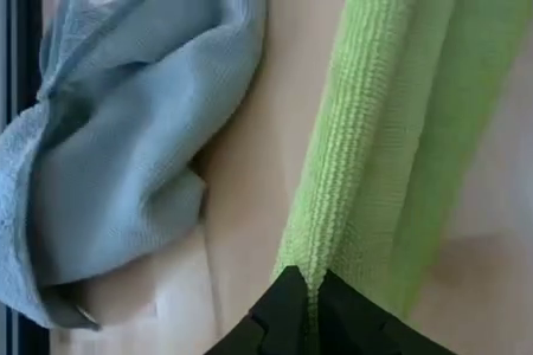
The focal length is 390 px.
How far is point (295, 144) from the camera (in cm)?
17.9
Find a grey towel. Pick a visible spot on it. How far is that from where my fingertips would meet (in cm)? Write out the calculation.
Where the fingertips would meet: pixel (307, 283), depth ≈ 11.0 cm
Grey towel: pixel (148, 60), depth ≈ 18.5 cm
Ahead = object depth − fingertip depth = 18.5 − 11.0 = 7.5 cm
Right of the fingertips ≈ -7.0 cm
Down from the fingertips ≈ -9.5 cm
Distance = √(ahead² + right² + down²) = √(7.5² + (-7.0)² + (-9.5)²) = 14.0 cm
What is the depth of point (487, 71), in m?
0.140
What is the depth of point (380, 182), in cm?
12.0
